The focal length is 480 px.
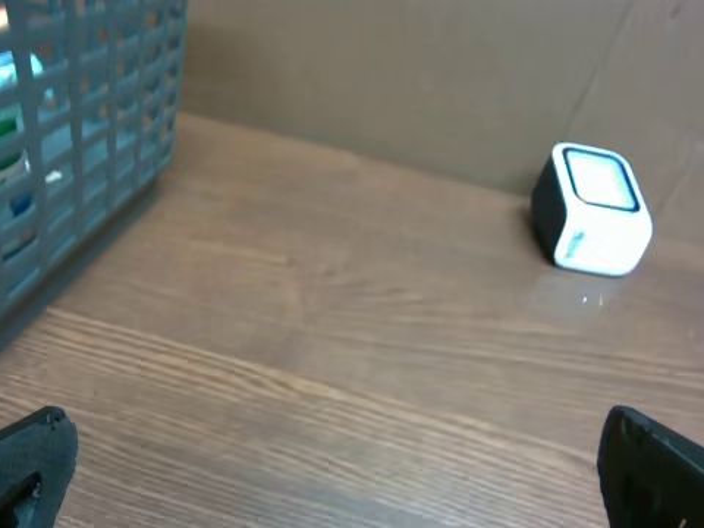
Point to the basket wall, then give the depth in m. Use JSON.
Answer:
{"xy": [79, 147], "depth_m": 0.270}

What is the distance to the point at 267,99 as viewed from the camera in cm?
61.3

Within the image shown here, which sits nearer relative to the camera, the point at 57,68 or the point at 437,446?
the point at 57,68

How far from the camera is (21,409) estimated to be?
0.253m

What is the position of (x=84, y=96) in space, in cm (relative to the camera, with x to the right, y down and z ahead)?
(-15.3, -9.6, 26.3)

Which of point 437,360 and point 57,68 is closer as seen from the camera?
point 57,68

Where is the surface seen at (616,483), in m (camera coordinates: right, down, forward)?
(0.051, 0.043, 0.094)

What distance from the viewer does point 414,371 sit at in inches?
13.29

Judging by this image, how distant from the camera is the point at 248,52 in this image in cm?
58.4

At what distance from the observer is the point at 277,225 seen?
0.450 metres

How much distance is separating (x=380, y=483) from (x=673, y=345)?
315 mm

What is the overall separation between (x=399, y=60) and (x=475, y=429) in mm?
426

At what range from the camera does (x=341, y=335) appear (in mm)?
352

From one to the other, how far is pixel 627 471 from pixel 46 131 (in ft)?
0.901

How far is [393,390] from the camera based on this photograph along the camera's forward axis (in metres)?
0.320

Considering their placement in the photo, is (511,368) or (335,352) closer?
(335,352)

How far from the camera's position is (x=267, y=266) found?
39.8 centimetres

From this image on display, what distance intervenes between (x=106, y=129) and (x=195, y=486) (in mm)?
220
